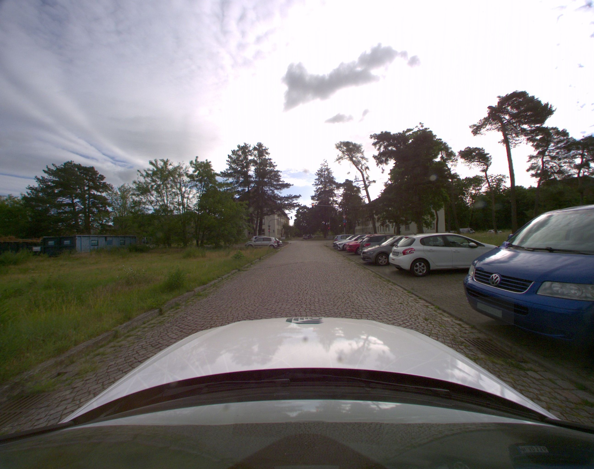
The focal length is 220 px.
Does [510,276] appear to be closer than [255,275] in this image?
Yes

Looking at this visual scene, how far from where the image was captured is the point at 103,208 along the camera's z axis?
52004mm

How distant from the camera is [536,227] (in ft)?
12.5

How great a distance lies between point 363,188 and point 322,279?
37.0m

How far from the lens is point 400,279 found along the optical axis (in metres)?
7.52

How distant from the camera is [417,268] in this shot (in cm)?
781

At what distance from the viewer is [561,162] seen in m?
42.6

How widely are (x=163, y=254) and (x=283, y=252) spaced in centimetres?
1050

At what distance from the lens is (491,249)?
4.00 meters

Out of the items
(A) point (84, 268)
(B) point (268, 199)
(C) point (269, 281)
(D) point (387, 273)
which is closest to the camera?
(C) point (269, 281)

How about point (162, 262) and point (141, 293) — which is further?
point (162, 262)

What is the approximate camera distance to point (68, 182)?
47.2 m

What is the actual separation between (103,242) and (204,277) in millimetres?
18739

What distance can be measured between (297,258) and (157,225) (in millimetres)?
17825

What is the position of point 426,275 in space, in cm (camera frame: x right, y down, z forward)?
(442, 148, 781)

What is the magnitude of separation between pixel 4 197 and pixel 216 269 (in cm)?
7907

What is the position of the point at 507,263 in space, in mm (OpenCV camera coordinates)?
(2990, 435, 3215)

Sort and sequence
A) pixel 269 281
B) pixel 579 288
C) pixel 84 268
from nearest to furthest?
pixel 579 288, pixel 269 281, pixel 84 268

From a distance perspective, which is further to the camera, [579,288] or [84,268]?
[84,268]

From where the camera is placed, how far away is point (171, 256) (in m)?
17.9

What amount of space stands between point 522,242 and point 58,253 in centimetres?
2621

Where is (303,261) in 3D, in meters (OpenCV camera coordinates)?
(0.15, 1.63, 13.12)

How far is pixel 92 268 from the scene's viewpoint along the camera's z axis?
41.0 ft
